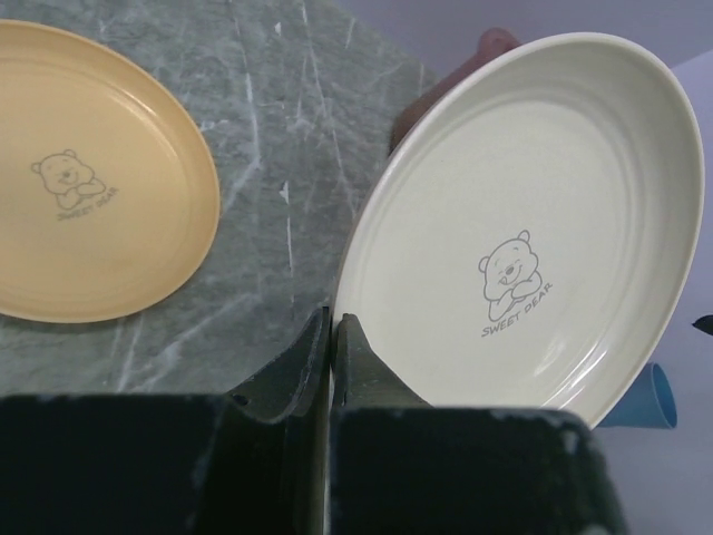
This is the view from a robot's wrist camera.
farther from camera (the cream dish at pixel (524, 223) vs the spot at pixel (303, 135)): the spot at pixel (303, 135)
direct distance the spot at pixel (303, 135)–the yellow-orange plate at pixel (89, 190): 22.8 centimeters
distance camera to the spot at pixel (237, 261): 37.7 centimeters
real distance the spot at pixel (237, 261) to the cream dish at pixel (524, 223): 25.7 centimeters
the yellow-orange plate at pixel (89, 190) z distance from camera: 30.3 centimeters
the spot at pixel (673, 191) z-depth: 20.3 centimeters
